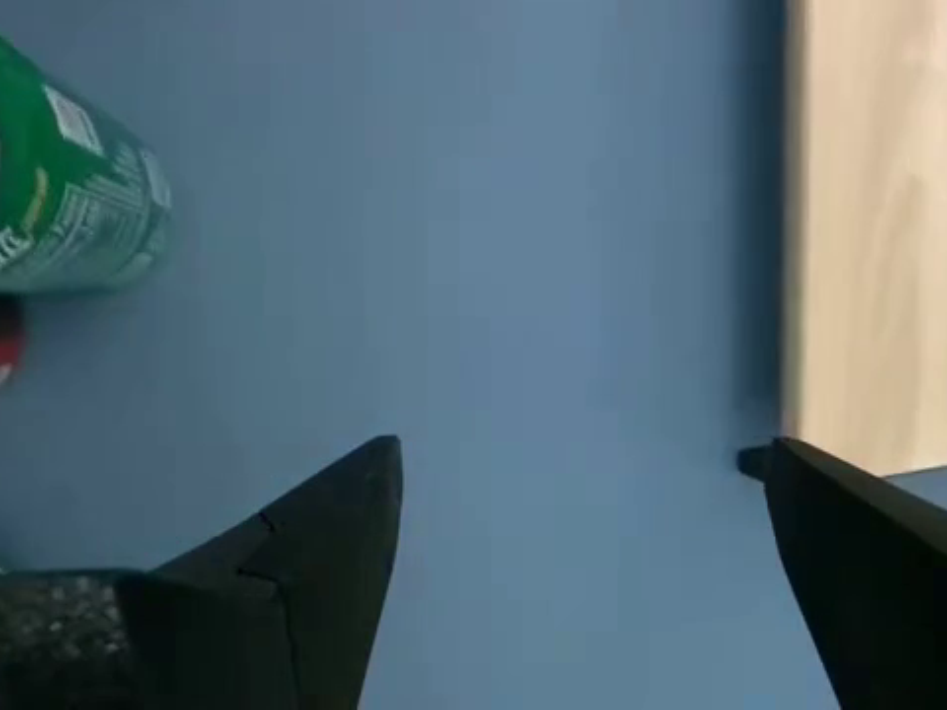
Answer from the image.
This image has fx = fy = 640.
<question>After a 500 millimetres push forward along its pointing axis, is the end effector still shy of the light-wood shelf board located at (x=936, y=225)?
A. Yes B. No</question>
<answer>B</answer>
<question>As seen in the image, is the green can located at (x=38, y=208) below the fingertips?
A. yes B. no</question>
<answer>B</answer>
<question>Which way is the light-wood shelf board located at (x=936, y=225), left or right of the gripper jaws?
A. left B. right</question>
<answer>B</answer>
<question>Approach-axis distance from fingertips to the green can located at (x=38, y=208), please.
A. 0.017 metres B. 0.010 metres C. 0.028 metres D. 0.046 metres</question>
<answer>D</answer>
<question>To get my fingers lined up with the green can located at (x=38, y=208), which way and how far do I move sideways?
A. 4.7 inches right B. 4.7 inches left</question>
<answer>B</answer>
